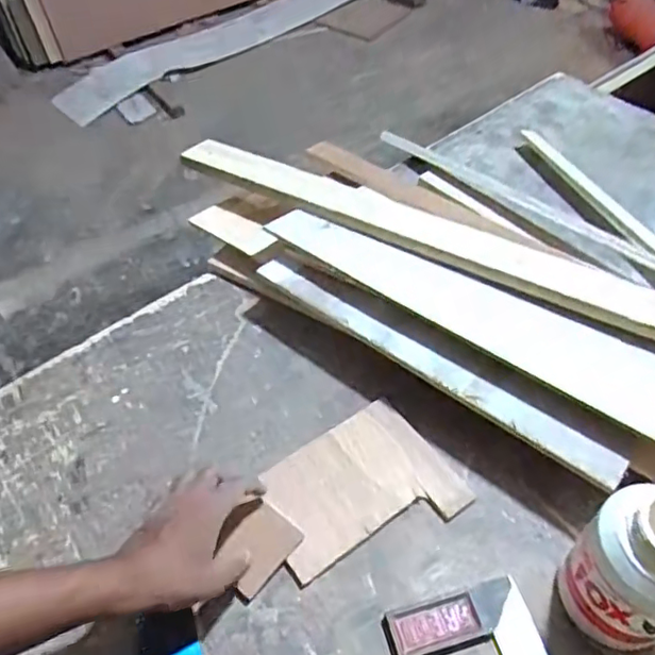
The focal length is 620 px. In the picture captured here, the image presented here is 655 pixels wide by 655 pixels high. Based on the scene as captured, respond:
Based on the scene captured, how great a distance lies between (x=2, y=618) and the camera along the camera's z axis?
417 millimetres

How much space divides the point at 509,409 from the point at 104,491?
423 mm

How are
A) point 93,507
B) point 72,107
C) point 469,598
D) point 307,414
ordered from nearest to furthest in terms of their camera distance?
point 469,598
point 93,507
point 307,414
point 72,107

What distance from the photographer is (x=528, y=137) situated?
998 millimetres

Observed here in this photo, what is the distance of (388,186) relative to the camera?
95.0cm

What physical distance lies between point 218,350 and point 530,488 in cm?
38.6

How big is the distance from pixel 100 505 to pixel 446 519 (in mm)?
348

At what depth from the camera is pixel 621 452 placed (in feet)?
1.920

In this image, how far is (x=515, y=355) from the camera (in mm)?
683

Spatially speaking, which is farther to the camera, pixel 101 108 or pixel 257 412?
pixel 101 108

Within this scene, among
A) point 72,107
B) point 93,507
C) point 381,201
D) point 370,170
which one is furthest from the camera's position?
point 72,107

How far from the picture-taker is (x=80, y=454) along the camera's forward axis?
666mm

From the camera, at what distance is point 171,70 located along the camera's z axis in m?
2.617

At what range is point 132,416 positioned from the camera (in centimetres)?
69.9

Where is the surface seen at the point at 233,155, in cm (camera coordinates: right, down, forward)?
(-12.8, -23.3, 84.1)

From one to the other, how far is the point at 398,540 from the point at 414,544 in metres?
0.016

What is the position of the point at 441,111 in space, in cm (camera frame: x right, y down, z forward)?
(50.8, -96.2, 275.3)

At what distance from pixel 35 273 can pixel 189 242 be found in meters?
0.484

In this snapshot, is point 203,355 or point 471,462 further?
point 203,355

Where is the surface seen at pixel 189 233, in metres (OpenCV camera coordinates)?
(-0.467, -0.319, 2.101)

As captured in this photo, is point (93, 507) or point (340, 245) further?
point (340, 245)

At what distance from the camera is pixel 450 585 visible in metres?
0.568

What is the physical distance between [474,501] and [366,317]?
0.754ft
